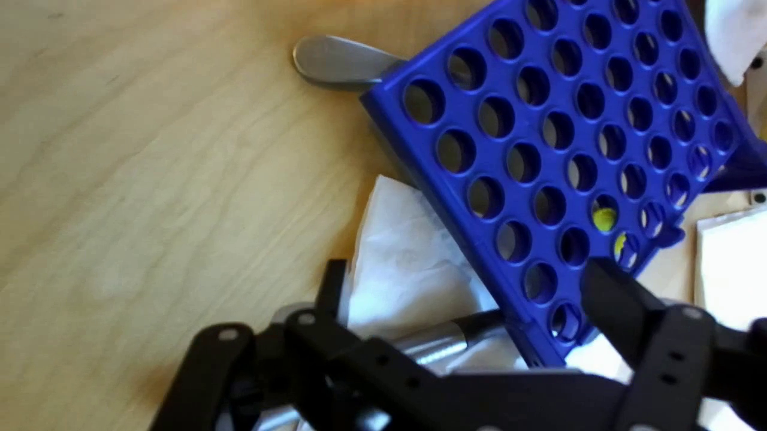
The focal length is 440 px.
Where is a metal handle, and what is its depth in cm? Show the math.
Position in the image: (341, 60)
Edges: (343, 83), (352, 41)
Size in the image = √((352 - 343)² + (83 - 41)²) = 43 px
True size ≈ 2.4 cm
Distance from the camera = focal length × true size / size in the image = 440 × 2.4 / 43 = 24.6 cm
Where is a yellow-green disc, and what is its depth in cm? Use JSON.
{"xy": [604, 219], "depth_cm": 28.7}
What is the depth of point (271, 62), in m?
0.23
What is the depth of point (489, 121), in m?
0.27
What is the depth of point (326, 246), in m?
0.26
